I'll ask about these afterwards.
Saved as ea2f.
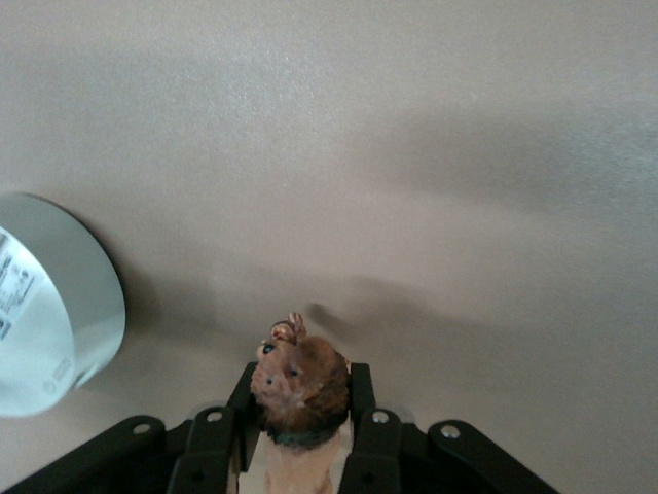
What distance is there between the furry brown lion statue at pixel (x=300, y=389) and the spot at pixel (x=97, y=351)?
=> 14.1 cm.
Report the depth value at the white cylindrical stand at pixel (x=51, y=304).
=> 18.7 cm.
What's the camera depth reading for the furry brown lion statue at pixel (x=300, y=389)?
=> 12.7 cm.
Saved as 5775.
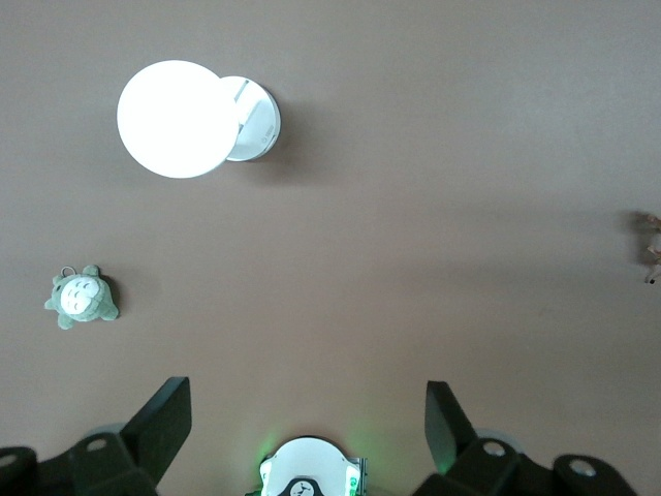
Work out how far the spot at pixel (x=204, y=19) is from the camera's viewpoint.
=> 57.4 cm.
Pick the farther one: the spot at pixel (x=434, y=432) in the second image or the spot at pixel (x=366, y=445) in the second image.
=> The spot at pixel (x=366, y=445) in the second image.
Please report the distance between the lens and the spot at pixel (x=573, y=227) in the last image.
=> 61.5 cm.
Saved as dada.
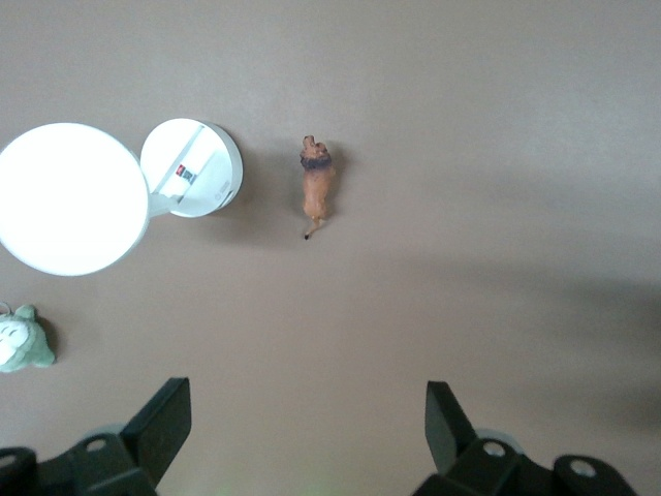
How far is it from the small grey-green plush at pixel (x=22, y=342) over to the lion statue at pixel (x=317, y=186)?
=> 48.7 cm.
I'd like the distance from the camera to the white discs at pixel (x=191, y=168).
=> 48.2 cm.
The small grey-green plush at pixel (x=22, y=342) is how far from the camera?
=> 56.8 cm.
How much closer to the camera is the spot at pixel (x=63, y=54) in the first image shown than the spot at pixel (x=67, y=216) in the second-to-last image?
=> 47.6 cm.
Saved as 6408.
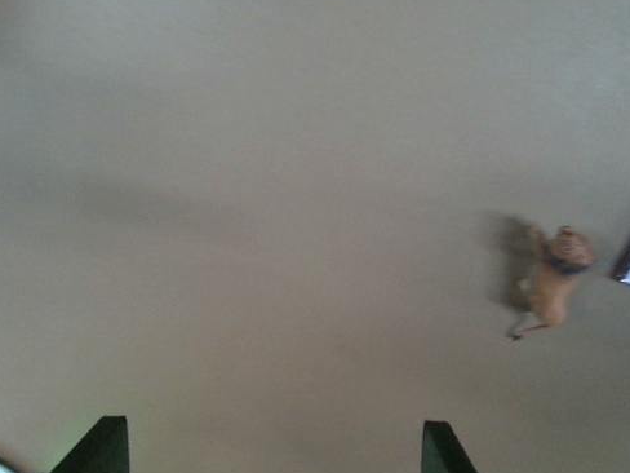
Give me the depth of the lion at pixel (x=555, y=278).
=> 39.9 cm.
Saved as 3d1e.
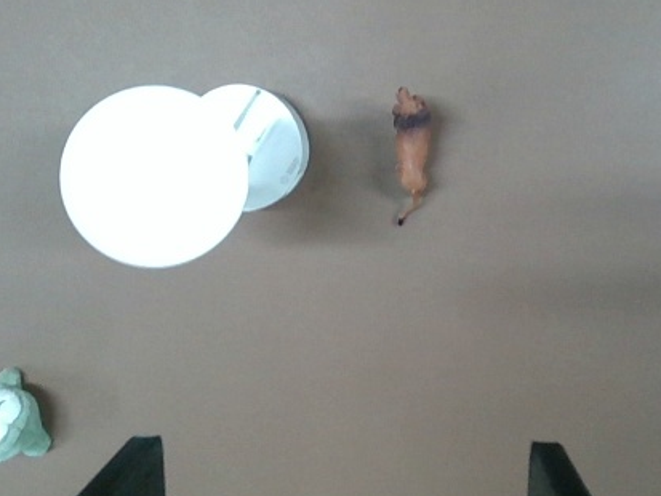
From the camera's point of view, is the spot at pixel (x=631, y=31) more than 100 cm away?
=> No.
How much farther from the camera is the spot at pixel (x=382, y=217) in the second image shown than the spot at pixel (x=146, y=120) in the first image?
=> 44.3 cm.
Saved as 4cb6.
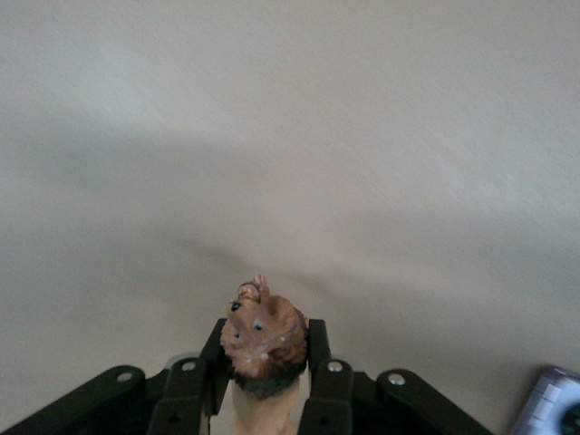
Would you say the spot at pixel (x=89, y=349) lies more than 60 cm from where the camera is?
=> No.
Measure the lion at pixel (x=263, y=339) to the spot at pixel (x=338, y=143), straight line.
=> 12.6 cm.
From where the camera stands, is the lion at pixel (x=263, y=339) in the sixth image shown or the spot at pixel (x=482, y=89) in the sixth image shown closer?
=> The lion at pixel (x=263, y=339) in the sixth image shown.
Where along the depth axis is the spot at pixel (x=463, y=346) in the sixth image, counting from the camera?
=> 21.8 cm.
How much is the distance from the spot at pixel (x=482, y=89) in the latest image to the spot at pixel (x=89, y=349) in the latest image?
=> 30.3 cm.
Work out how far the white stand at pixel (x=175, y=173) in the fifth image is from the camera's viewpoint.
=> 40.8 cm.
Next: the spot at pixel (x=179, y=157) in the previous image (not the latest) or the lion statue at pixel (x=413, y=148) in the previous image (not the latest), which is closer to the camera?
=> The spot at pixel (x=179, y=157) in the previous image (not the latest).
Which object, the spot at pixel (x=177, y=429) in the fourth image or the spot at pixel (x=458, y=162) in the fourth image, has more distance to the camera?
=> The spot at pixel (x=177, y=429) in the fourth image.
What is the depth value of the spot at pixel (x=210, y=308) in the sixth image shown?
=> 23.1 cm.
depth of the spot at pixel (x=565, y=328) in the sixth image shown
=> 21.1 cm.
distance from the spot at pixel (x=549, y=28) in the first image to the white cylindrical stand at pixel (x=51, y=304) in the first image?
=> 24.1 cm.
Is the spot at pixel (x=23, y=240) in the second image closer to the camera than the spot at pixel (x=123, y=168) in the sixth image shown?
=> No.
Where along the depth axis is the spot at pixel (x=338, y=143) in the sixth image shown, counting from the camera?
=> 20.8 cm.
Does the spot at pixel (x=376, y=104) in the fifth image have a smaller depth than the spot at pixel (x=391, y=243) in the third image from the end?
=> No.
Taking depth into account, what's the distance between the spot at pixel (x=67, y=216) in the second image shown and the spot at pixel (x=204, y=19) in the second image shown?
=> 38.7 cm.
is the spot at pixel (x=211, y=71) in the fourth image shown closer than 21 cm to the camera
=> No.
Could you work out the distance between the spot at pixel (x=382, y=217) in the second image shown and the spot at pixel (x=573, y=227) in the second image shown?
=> 29.5 cm.
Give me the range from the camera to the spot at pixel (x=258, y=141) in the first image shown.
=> 17.9 cm.
